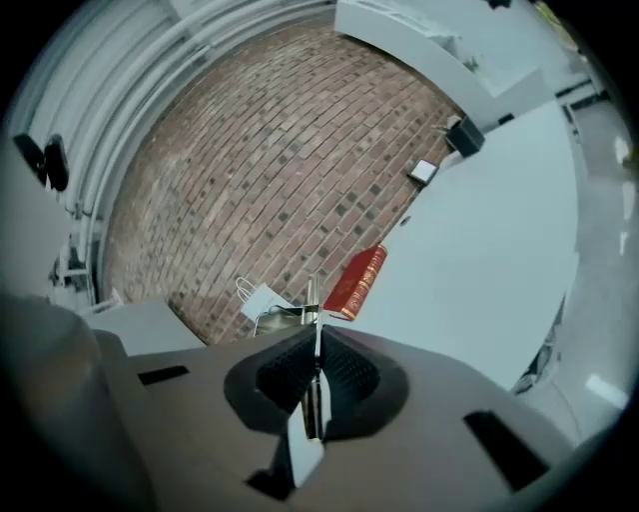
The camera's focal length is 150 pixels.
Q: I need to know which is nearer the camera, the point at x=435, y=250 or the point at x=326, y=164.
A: The point at x=435, y=250.
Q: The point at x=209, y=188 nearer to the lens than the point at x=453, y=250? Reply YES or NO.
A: NO.
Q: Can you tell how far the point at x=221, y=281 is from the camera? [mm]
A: Approximately 666 mm.
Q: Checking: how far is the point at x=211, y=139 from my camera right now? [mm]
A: Approximately 590 mm.
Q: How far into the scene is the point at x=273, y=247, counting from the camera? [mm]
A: Approximately 652 mm.
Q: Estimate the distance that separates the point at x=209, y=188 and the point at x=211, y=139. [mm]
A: Approximately 292 mm.
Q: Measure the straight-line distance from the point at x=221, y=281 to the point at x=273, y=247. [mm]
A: Approximately 328 mm.
